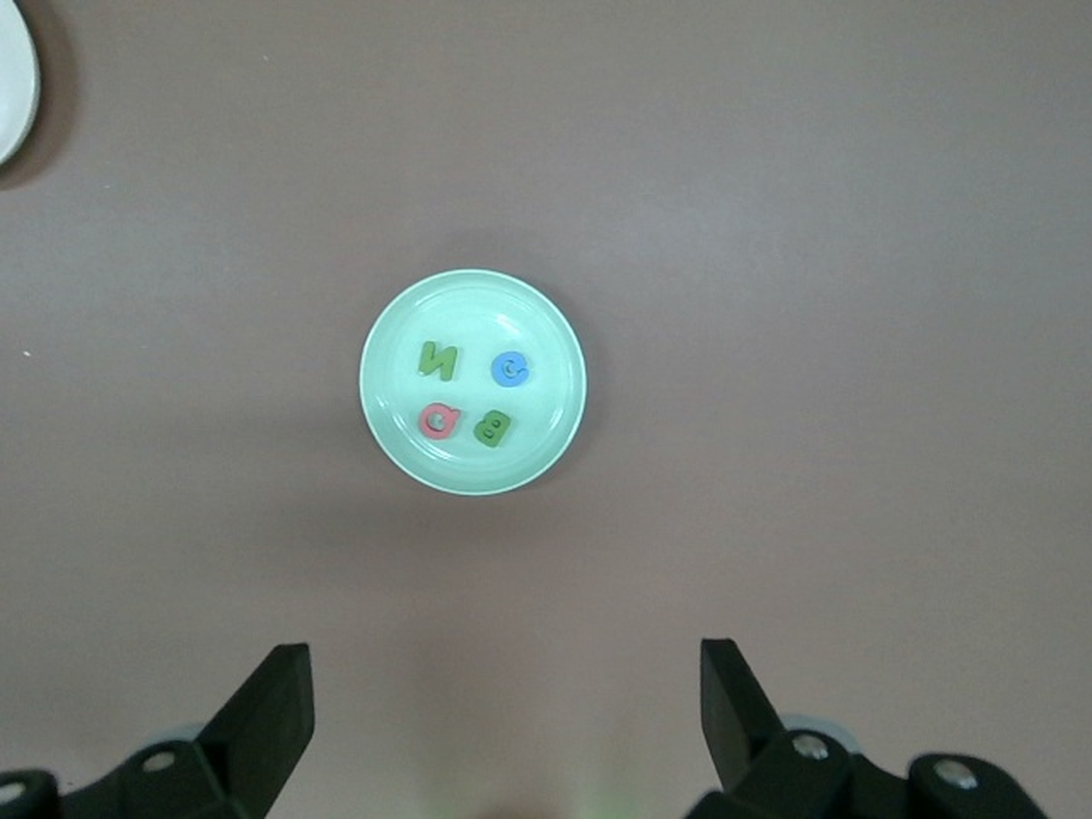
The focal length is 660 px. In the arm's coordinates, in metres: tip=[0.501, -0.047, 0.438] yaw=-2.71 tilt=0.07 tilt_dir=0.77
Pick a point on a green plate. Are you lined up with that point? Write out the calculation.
Green plate: at (471, 362)
Spot straight below the gripper: (563, 412)
Gap right in the picture ≈ -0.082 m
Gap up in the picture ≈ 0.044 m
Picture right, in the arm's axes = (cos(yaw), sin(yaw)) = (cos(-2.71), sin(-2.71)) = (-0.908, -0.418)
Picture up, in the arm's axes = (-sin(yaw), cos(yaw)) = (0.418, -0.908)
Move = gap right × picture right + gap up × picture up = -0.082 × (-0.908, -0.418) + 0.044 × (0.418, -0.908) = (0.093, -0.006) m
Goal = tip + move = (0.501, -0.047) + (0.093, -0.006) = (0.594, -0.053) m
Length of the move = √(0.093² + (-0.006)²) = 0.093 m
Lined up (within 0.02 m)? 0.093 ≥ 0.02, so no
